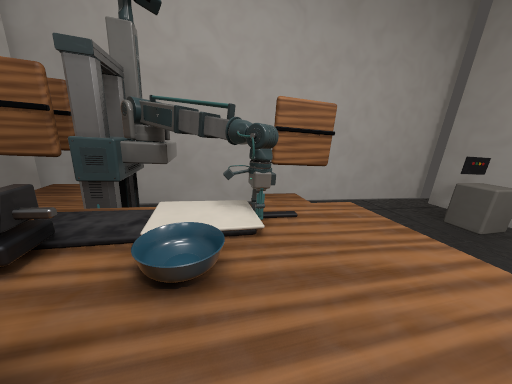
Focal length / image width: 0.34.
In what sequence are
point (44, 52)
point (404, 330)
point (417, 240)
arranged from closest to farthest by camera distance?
point (404, 330) → point (417, 240) → point (44, 52)

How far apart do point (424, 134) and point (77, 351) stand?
16.893 feet

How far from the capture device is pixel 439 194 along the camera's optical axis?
3.615m

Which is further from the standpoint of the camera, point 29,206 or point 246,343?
point 29,206

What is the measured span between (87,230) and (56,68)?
9.452ft

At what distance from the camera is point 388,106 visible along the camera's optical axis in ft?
11.031

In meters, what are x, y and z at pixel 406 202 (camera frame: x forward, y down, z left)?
(3.744, 0.206, -2.947)

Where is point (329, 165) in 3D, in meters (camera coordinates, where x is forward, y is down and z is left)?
(3.371, -0.467, -1.296)

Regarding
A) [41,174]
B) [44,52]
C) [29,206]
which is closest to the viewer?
[29,206]

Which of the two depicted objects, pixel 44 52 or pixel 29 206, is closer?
pixel 29 206

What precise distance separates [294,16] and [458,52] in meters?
3.242

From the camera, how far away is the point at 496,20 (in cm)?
290.5

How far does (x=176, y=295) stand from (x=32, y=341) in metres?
0.150

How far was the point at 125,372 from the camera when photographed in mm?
192

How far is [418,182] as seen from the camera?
4.068 metres

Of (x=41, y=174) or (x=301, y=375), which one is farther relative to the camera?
(x=41, y=174)

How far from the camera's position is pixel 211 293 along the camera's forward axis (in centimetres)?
29.6

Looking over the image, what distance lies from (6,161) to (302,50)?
353.3 cm

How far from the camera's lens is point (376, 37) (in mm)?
2967

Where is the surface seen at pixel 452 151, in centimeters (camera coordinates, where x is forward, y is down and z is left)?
(342.4, -72.5, -351.9)

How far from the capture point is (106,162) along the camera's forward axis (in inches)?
29.21

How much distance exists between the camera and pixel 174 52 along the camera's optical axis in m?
2.347

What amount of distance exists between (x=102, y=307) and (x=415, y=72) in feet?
15.807
